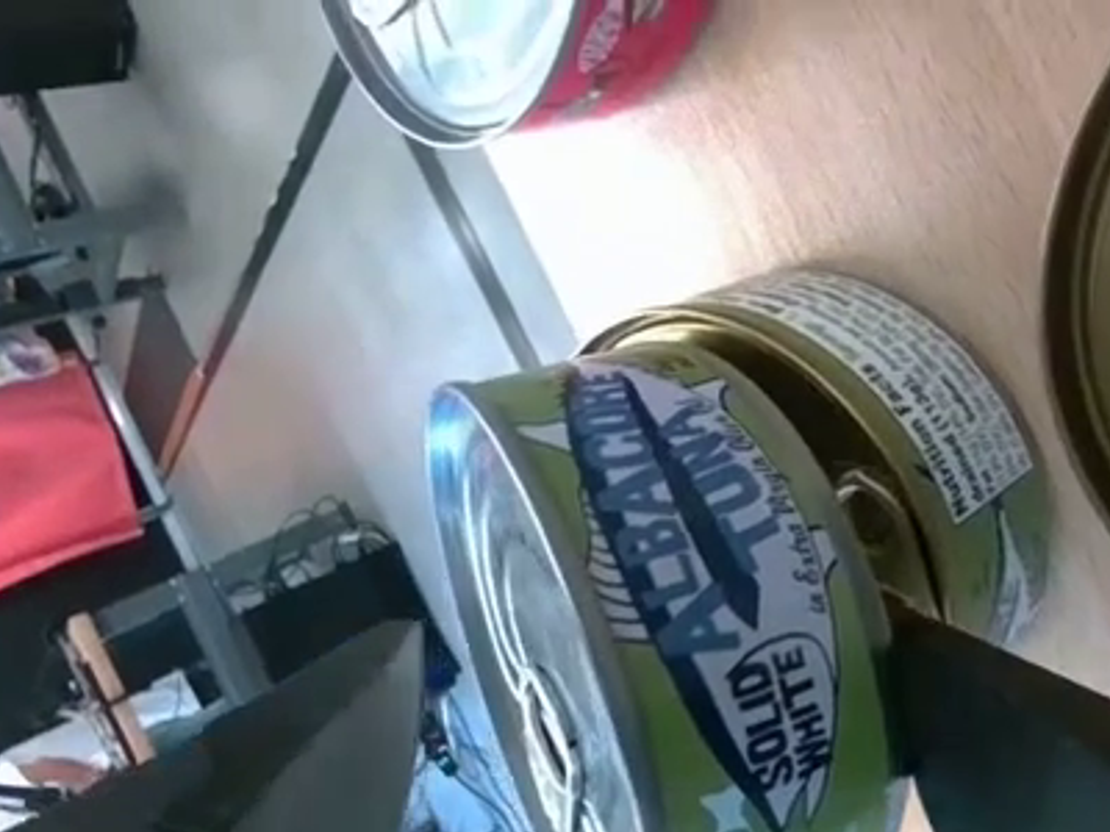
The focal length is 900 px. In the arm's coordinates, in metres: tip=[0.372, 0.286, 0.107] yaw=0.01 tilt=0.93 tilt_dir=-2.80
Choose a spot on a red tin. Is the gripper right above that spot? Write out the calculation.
Red tin: pixel (556, 42)
Spot straight below the gripper: (668, 664)
Offset right in the image: about -0.065 m
Offset up in the image: about 0.059 m
Image right, in the arm's axes = (cos(yaw), sin(yaw)) = (cos(0.01), sin(0.01)) = (1.000, 0.010)
Image up, in the arm's axes = (-sin(yaw), cos(yaw)) = (-0.010, 1.000)
Move = offset right * image right + offset up * image up = -0.065 * (1.000, 0.010) + 0.059 * (-0.010, 1.000) = (-0.066, 0.058) m
New position = tip + move = (0.372, 0.286) + (-0.066, 0.058) = (0.306, 0.344) m
Length of the move = sqrt((-0.066)^2 + 0.058^2) = 0.088 m
Lined up (within 0.02 m)? 0.088 >= 0.02, so no
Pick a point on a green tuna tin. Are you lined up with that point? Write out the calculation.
Green tuna tin: pixel (647, 705)
Spot straight below the gripper: (668, 664)
Offset right in the image: about 0.010 m (measured parallel to the ground, though from here the point appears left of the landing spot)
Offset up in the image: about 0.010 m (measured parallel to the ground, though from here the point appears below the landing spot)
Image right, in the arm's axes = (cos(yaw), sin(yaw)) = (cos(0.01), sin(0.01)) = (1.000, 0.010)
Image up, in the arm's axes = (-sin(yaw), cos(yaw)) = (-0.010, 1.000)
Move = offset right * image right + offset up * image up = 0.010 * (1.000, 0.010) + 0.010 * (-0.010, 1.000) = (0.010, 0.010) m
New position = tip + move = (0.372, 0.286) + (0.010, 0.010) = (0.382, 0.296) m
Length of the move = sqrt(0.010^2 + 0.010^2) = 0.014 m
Lined up (within 0.02 m)? 0.014 < 0.02, so yes
